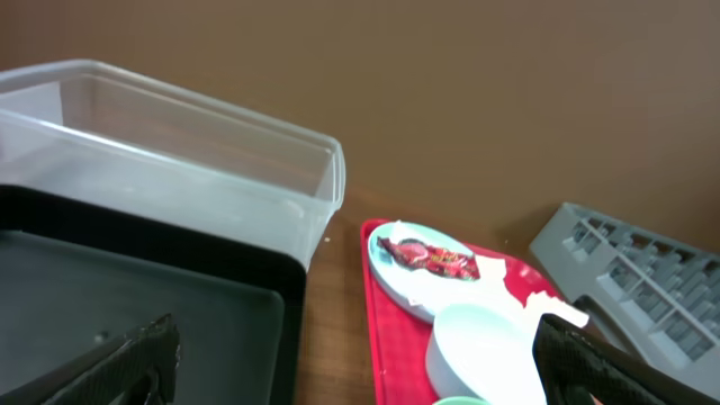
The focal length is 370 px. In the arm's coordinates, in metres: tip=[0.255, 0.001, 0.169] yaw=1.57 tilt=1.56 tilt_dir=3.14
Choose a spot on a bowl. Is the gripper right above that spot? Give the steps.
Bowl: at (480, 367)
Where the gripper would land: below the picture
Error right in the picture ≈ 0.171 m
Error up in the picture ≈ 0.153 m
Picture right, in the arm's axes = (cos(yaw), sin(yaw)) = (cos(1.57), sin(1.57)) = (0.001, 1.000)
Picture up, in the arm's axes = (-sin(yaw), cos(yaw)) = (-1.000, 0.001)
Move = error right × picture right + error up × picture up = 0.171 × (0.001, 1.000) + 0.153 × (-1.000, 0.001) = (-0.153, 0.171) m
New position = tip + move = (0.255, 0.001) + (-0.153, 0.171) = (0.102, 0.172) m
Distance to move = √((-0.153)² + 0.171²) = 0.229 m
Lined up (within 0.02 m)? 0.229 ≥ 0.02, so no
